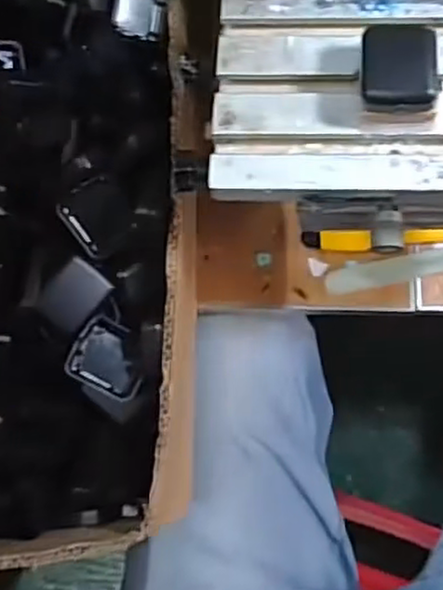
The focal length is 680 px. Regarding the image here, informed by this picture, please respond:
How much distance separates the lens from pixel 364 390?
1.167 meters

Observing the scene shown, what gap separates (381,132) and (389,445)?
0.891 meters

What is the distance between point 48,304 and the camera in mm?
424

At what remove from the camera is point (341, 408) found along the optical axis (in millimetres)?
1176

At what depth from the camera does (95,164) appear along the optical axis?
428 millimetres

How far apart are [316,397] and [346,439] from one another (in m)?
0.545

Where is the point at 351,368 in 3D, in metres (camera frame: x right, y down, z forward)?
(0.225, 0.122, 1.171)

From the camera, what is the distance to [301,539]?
0.592 m

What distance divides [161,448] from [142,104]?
208 mm

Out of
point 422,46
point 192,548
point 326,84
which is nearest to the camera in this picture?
point 422,46

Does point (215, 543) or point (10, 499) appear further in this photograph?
point (215, 543)

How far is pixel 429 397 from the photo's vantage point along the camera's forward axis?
1117 millimetres

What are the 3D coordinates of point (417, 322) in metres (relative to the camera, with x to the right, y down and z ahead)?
(0.333, 0.045, 1.132)

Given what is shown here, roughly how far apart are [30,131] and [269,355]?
10.93 inches

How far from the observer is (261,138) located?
35.7 cm

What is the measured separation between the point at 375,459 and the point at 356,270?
0.680 metres

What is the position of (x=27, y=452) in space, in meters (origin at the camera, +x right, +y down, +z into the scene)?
(-0.116, 0.093, 0.451)

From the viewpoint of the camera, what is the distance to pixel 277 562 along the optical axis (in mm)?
577

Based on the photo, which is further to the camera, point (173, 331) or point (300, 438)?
point (300, 438)

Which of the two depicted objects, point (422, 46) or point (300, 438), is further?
point (300, 438)

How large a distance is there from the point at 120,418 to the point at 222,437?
128 millimetres

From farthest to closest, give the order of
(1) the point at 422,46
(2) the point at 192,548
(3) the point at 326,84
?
(2) the point at 192,548 > (3) the point at 326,84 > (1) the point at 422,46

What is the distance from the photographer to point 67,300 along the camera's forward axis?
429 mm
